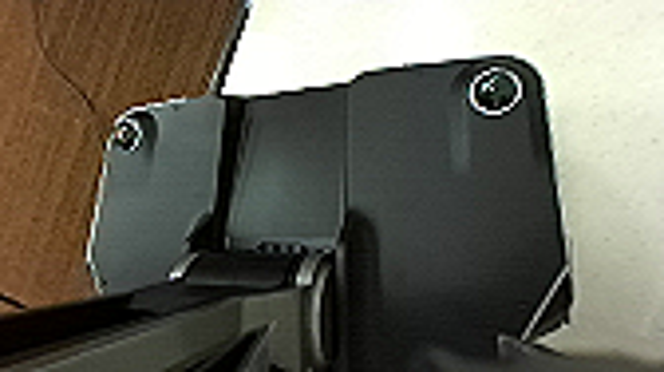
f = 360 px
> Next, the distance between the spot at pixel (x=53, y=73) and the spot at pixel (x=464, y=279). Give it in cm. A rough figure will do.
That's roughly 126 cm.
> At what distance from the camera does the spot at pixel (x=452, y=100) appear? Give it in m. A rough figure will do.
Maybe 0.42 m.
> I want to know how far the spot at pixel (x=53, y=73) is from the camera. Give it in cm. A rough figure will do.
Around 106 cm.
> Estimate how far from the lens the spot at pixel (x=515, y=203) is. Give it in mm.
Depth: 380 mm.
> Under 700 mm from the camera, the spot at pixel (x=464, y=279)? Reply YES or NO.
YES
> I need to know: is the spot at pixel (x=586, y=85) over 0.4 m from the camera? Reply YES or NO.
YES
